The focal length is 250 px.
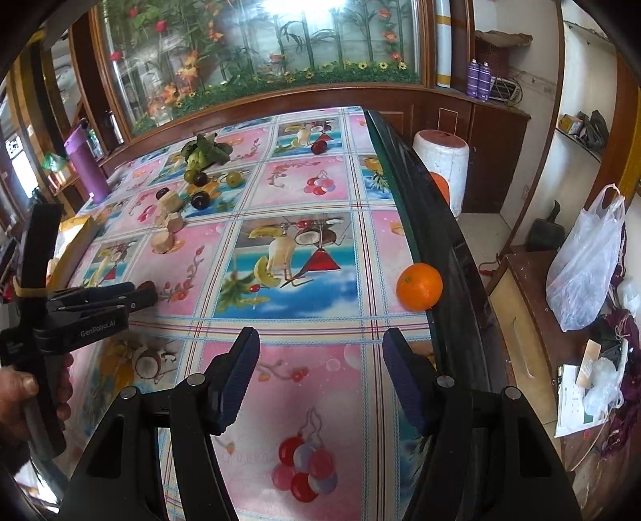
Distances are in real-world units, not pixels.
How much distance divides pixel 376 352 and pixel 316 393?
0.049 meters

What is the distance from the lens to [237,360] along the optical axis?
8.8 cm

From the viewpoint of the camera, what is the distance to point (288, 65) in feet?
3.033

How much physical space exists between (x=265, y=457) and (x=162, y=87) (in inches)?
63.36

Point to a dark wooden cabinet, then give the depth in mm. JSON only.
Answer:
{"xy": [281, 104], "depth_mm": 1026}

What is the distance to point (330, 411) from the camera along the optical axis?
0.451ft

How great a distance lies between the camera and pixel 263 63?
91.3 centimetres

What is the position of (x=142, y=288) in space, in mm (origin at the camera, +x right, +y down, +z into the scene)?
(-180, 22, 204)

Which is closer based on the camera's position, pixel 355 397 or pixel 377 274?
pixel 355 397

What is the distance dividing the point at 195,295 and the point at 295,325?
10.5cm

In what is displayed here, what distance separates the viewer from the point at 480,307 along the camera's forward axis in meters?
0.169

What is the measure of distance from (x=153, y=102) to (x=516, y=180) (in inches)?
87.22

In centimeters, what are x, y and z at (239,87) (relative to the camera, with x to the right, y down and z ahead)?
(-41.7, -94.8, 99.4)

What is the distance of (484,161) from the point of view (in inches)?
40.58

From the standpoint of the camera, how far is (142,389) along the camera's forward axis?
0.494 ft

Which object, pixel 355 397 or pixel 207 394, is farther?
pixel 355 397

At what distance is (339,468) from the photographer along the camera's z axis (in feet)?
0.363

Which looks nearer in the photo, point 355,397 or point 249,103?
point 355,397

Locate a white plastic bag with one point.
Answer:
(585, 261)
